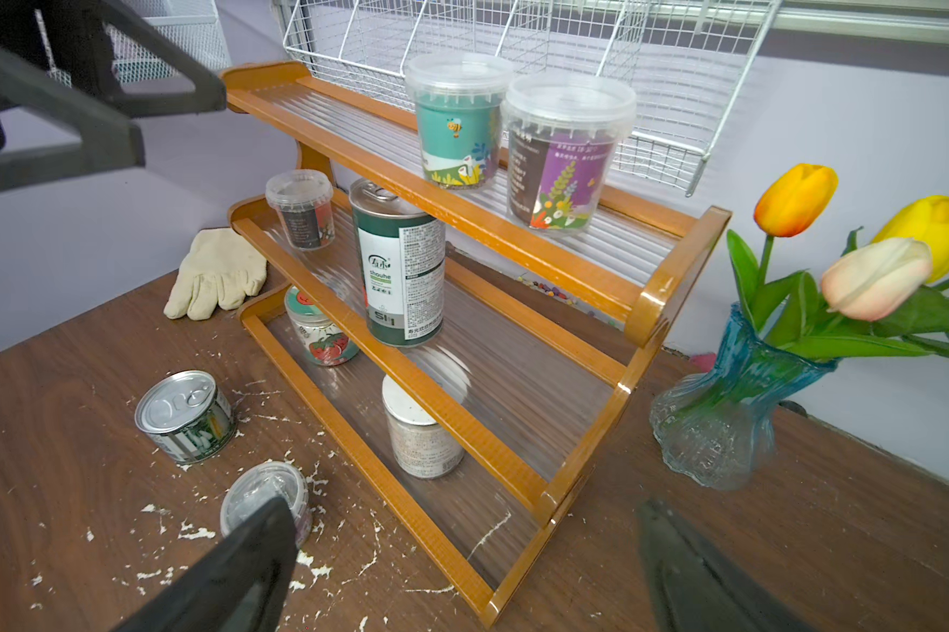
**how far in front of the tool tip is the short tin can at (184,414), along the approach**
23.4 cm

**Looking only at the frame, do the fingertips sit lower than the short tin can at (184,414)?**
yes

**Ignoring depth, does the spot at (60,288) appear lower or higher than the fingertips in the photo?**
higher

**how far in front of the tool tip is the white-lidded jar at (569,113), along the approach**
12.9 cm

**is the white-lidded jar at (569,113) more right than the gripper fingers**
yes

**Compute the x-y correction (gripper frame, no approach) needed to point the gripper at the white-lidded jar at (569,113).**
right: 4.8 cm, then up: 9.1 cm

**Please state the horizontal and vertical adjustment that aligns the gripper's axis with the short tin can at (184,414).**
left: 29.7 cm, then down: 17.1 cm

